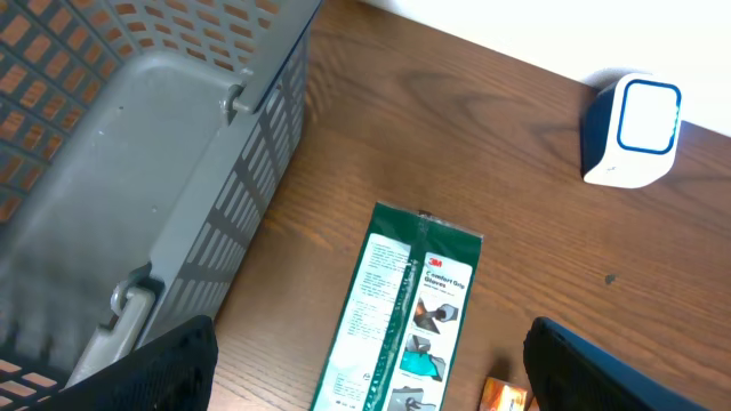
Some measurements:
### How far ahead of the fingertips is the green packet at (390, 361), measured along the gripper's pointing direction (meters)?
0.217 m.

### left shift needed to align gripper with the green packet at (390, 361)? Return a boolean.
False

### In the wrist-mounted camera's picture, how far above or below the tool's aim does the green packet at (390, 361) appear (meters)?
Down: 0.258 m.

